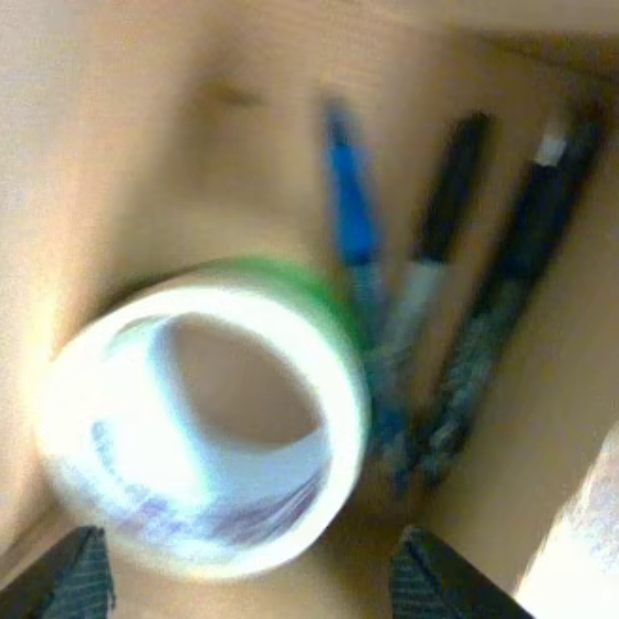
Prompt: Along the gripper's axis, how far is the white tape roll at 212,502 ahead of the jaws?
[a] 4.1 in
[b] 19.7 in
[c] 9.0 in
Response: a

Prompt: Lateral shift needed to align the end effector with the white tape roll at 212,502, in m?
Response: 0.018 m left

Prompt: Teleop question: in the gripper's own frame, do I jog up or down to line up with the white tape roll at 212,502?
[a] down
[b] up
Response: a

